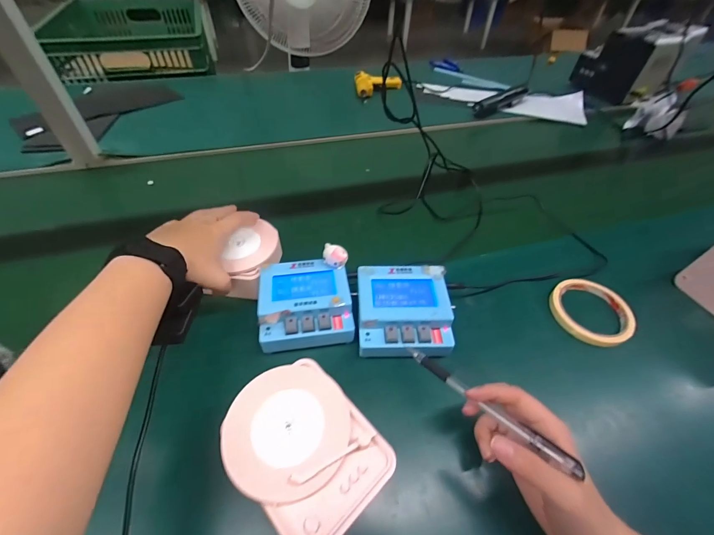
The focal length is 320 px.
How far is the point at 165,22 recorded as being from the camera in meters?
1.357

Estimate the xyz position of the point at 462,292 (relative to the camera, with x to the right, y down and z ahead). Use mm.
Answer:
(138, 33, 419)

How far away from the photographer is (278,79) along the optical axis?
872 mm

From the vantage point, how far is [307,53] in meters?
1.140

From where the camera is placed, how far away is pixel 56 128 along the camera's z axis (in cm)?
54.3

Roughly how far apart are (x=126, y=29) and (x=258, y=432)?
5.830ft

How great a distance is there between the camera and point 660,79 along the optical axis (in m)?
0.817

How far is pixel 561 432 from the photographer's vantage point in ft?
0.800

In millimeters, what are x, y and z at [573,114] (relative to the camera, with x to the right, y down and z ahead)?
(557, -394, 825)

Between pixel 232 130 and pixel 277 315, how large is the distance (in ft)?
2.473

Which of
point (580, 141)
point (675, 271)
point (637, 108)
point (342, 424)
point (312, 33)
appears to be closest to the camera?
point (342, 424)

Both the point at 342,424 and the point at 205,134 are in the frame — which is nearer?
the point at 342,424

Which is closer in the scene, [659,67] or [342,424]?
[342,424]

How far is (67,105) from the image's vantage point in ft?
1.744

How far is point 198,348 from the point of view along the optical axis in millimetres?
362

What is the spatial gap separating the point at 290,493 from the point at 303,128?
912 millimetres

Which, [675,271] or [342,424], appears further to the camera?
[675,271]

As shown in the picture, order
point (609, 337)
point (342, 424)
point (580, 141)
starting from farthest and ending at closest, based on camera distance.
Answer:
point (580, 141) → point (609, 337) → point (342, 424)

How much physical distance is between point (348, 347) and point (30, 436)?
260mm

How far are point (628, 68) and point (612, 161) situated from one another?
273mm

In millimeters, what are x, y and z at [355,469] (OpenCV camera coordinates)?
(-2, 158, 249)

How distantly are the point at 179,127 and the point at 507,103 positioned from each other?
2.776 feet

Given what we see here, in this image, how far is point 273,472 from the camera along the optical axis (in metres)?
0.245
